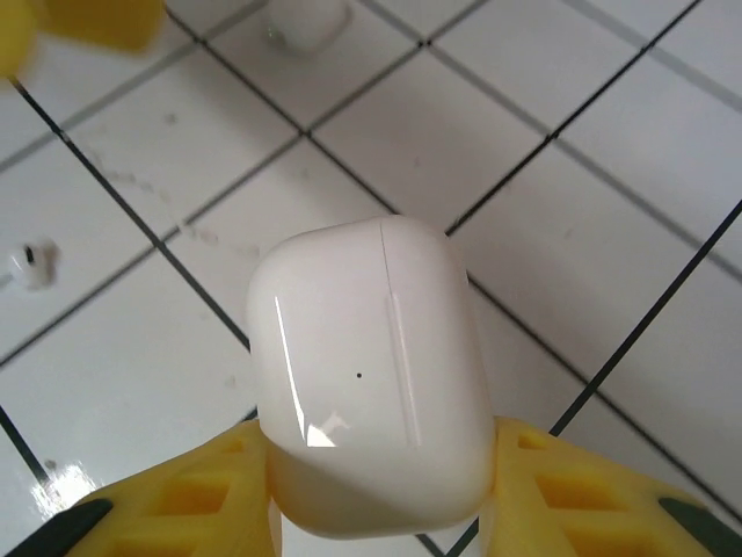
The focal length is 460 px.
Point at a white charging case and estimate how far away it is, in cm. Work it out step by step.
Location: (377, 422)
Edge pixels: (345, 226), (394, 533)
Span in pixels = √((394 − 345)² + (533 − 226)²) = 311 px
True span ≈ 5.6 cm
Distance from the camera = focal length × true span / span in pixels = 460 × 5.6 / 311 = 8.3 cm
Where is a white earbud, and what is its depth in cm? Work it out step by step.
Location: (29, 261)
Edge pixels: (26, 244), (26, 289)
Span in pixels = 289 − 244 = 45 px
True span ≈ 2.3 cm
Distance from the camera = focal length × true span / span in pixels = 460 × 2.3 / 45 = 23.5 cm
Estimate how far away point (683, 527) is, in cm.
5.6
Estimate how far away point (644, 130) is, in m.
0.263
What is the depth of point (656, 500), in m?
0.062
